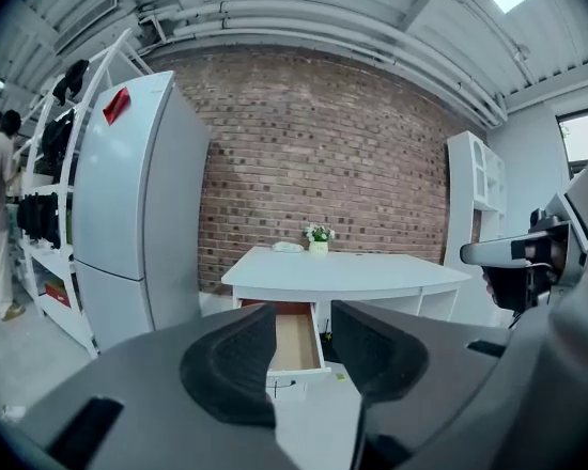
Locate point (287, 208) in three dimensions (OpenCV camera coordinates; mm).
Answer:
(-47, -176, 1069)

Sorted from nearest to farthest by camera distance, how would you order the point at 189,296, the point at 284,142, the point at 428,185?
the point at 189,296
the point at 284,142
the point at 428,185

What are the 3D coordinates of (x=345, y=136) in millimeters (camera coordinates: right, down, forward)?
(383, -735, 1042)

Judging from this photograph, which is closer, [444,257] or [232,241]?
[232,241]

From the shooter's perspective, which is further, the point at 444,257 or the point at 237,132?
the point at 444,257

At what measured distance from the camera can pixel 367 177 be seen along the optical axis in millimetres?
1096

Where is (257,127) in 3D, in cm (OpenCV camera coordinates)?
(-26.3, -74.4, 97.7)

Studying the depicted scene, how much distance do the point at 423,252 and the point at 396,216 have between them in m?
0.491

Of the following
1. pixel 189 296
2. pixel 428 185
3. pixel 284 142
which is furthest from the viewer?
pixel 428 185

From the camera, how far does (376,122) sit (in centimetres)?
104.8

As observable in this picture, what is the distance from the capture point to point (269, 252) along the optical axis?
37.18 inches

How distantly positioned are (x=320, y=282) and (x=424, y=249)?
1.293 metres

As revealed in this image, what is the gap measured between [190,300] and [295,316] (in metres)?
0.696

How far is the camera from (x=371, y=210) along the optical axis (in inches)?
44.47

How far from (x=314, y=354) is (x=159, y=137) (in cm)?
100.2

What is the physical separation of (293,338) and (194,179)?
949 mm

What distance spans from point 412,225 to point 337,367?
124.3 centimetres

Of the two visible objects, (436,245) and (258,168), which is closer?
(258,168)

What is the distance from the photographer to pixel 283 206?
3.493ft

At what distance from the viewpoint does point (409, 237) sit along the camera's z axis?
119.5cm

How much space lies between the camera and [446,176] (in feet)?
3.850

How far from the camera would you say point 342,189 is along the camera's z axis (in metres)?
1.090

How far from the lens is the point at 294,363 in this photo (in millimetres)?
487
